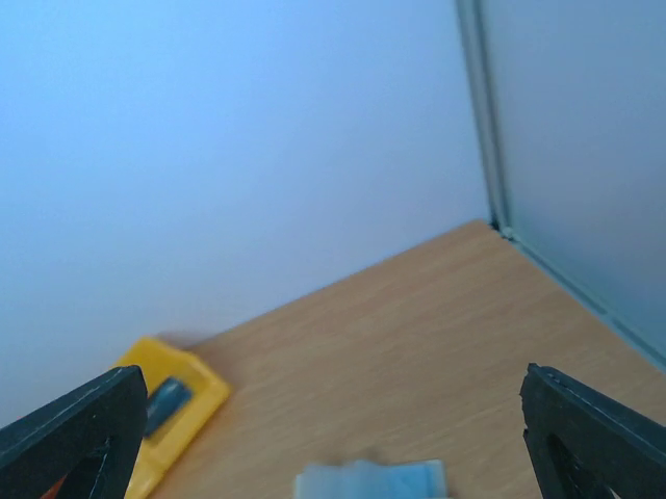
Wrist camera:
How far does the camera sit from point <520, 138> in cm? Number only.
54.5

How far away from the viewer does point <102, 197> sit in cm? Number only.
53.0

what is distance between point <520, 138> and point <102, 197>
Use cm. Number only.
55.8

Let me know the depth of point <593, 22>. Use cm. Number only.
36.0

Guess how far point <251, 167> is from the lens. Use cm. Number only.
55.7

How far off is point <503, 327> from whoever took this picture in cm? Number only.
49.8

